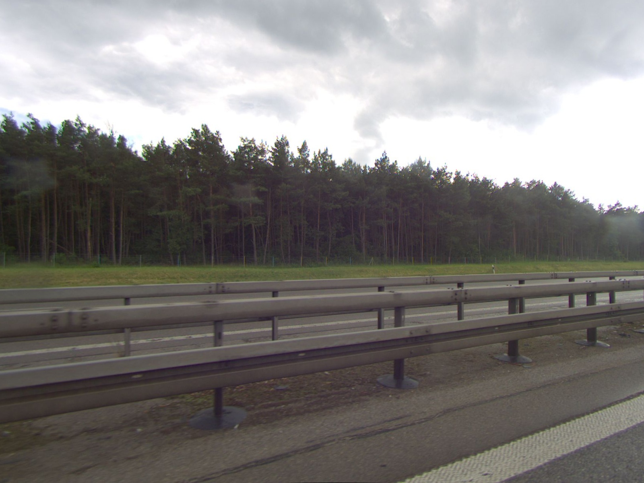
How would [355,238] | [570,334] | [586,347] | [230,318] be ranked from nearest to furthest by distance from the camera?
1. [230,318]
2. [586,347]
3. [570,334]
4. [355,238]

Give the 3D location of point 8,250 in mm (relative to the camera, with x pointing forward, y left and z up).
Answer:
(40701, 31219, -908)

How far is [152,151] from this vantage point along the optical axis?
140ft

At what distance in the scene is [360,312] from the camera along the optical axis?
416 cm

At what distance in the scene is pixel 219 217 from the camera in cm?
4479

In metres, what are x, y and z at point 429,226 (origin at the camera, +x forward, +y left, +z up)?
(60.79, -16.69, 2.18)

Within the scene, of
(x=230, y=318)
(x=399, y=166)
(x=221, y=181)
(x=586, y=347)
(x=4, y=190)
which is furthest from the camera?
(x=399, y=166)

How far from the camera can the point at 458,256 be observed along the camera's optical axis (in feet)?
209

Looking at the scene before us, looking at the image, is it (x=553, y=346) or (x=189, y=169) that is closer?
(x=553, y=346)

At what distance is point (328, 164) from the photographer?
5328 cm

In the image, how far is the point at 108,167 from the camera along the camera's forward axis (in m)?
40.9

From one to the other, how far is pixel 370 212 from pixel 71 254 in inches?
1453

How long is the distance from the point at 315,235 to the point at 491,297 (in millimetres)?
44850

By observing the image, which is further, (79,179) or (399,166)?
(399,166)

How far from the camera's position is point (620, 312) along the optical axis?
623 cm

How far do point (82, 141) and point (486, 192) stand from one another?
56080mm

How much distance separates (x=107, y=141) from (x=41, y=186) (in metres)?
7.62

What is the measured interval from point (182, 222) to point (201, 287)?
40.8 meters

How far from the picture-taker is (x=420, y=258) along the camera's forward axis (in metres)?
61.5

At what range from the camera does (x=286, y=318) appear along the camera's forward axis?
3655mm

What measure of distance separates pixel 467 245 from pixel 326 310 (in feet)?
215

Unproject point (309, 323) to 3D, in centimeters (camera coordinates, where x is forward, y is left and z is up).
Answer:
(380, 12, -75)

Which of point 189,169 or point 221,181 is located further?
point 221,181
